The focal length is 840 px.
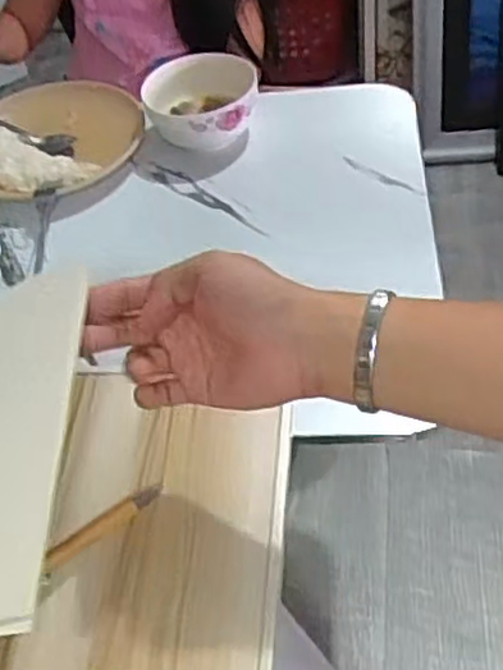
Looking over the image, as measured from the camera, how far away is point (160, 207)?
0.874m

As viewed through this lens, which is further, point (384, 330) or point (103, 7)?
point (103, 7)

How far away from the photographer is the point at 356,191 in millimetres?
852

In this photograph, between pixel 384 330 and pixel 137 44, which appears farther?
pixel 137 44

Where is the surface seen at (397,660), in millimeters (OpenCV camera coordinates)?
(205, 457, 1175)

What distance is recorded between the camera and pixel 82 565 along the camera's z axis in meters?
0.497

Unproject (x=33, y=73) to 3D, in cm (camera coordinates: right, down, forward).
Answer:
(-30.9, -37.2, 118.5)

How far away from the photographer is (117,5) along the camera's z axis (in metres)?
1.161

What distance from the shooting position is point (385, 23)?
1.940 m

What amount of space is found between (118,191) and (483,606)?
0.806m

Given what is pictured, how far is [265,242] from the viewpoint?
84.3 cm

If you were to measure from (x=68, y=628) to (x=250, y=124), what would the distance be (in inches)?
23.04

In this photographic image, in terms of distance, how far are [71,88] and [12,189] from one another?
0.159 meters

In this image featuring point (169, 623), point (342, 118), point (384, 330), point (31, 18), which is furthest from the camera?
point (31, 18)

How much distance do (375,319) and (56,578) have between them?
245 millimetres

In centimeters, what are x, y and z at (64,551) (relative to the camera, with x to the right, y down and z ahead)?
(-11.2, 13.0, 50.0)

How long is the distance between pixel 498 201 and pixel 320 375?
1500mm

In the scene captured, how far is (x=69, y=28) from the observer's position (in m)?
1.176

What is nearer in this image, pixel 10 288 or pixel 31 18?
pixel 10 288

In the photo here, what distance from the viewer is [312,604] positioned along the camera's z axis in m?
1.217

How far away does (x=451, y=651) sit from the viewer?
1.184m

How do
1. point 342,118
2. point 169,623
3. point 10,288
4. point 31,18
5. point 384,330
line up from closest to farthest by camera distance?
1. point 384,330
2. point 169,623
3. point 10,288
4. point 342,118
5. point 31,18

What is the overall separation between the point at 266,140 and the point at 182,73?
0.416 feet
